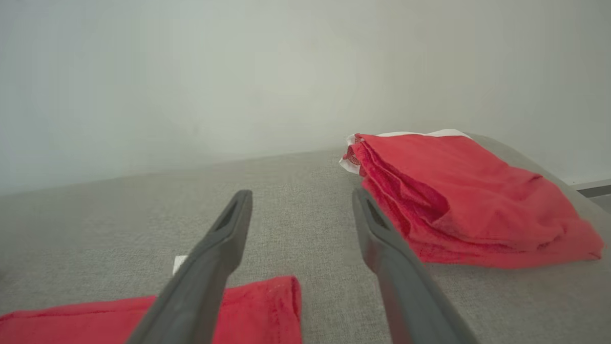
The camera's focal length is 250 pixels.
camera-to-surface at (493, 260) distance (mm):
155
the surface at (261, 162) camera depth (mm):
343
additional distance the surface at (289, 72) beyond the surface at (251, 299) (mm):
287
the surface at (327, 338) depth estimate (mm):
144
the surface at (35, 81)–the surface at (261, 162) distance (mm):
430
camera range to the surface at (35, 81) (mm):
423
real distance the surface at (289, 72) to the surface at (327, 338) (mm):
412
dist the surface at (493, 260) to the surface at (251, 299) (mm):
162
